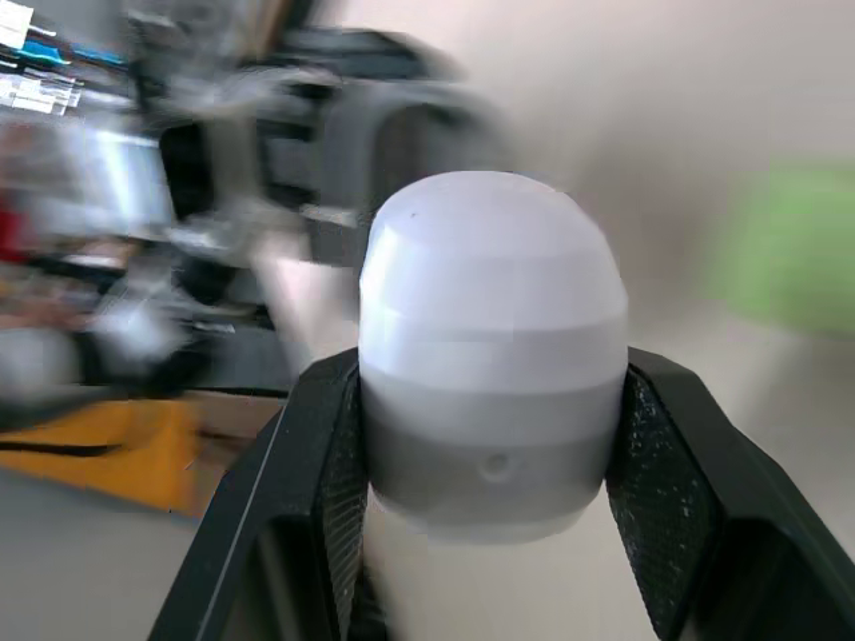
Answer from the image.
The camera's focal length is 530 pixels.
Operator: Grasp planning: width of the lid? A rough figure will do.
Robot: Probably around 4 cm.
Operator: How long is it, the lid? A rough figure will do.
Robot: 6 cm.
